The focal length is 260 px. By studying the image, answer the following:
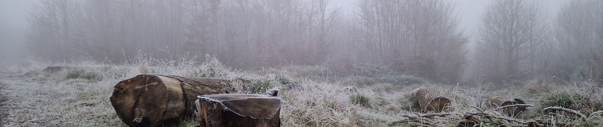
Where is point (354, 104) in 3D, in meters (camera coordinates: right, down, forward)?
(0.78, 0.61, 3.88)

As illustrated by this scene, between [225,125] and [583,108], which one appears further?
[583,108]

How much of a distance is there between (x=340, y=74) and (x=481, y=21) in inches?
395

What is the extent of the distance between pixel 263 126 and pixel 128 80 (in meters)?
1.50

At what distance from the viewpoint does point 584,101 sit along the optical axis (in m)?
3.36

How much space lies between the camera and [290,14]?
17359 mm

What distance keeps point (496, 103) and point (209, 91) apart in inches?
174

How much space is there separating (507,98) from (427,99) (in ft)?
4.94

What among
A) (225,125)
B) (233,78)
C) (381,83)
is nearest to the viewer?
(225,125)

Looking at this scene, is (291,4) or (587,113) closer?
(587,113)

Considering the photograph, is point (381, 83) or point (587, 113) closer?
point (587, 113)

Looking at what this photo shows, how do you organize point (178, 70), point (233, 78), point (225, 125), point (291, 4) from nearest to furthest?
point (225, 125) → point (233, 78) → point (178, 70) → point (291, 4)

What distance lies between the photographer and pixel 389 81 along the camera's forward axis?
10.1 m

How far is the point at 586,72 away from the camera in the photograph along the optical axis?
7820 mm

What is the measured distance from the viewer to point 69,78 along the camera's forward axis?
5.81 metres

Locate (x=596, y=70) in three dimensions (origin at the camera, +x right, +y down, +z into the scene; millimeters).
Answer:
(8239, 199, 7320)

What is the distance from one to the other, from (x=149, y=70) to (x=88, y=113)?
2.58 metres

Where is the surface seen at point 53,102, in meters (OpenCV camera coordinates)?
(-2.98, 0.46, 3.16)

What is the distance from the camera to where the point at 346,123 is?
260 cm

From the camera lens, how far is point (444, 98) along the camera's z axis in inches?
159

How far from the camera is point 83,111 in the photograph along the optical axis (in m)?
2.83

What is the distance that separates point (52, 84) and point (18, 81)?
892 mm

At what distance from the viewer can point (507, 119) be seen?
2057mm
